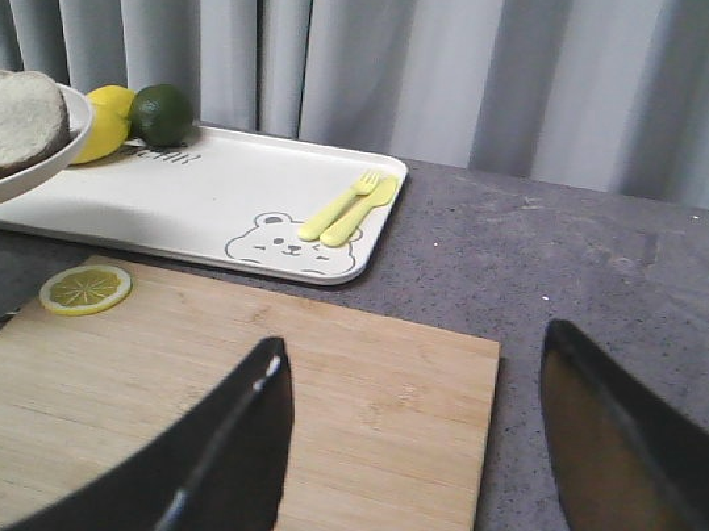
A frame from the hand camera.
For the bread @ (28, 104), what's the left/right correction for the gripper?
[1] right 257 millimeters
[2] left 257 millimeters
2
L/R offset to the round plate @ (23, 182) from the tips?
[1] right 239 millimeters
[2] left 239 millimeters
2
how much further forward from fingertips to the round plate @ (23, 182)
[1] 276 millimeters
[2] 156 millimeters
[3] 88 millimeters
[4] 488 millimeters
1
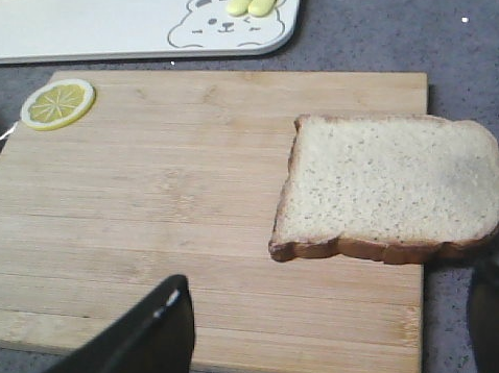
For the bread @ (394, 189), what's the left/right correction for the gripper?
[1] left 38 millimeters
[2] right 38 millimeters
2
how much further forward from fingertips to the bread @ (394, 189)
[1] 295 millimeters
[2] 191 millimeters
2
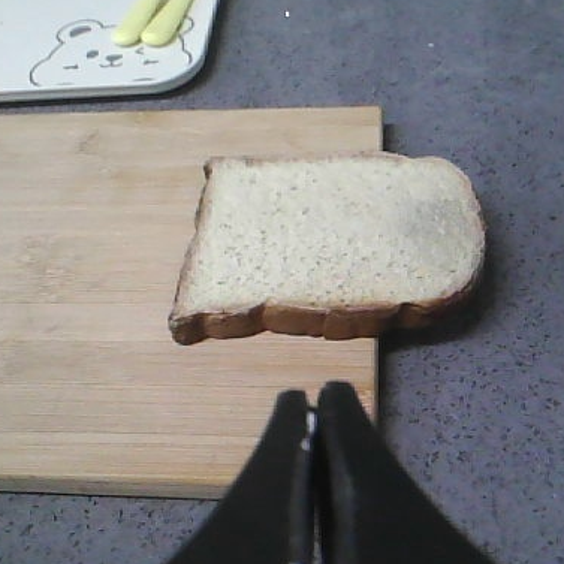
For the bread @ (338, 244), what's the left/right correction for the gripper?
right 9 millimeters
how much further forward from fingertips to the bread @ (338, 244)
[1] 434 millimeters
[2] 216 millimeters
2
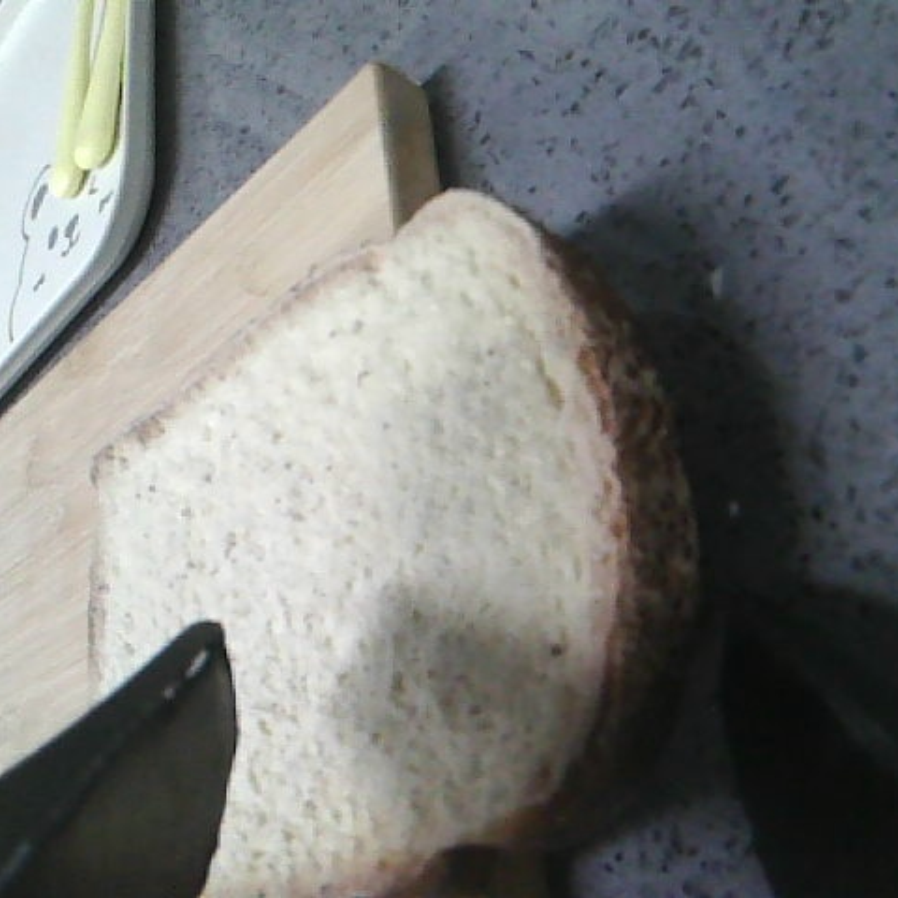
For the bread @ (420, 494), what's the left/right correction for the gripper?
left 10 millimeters
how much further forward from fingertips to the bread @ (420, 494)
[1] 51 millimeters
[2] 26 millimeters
2
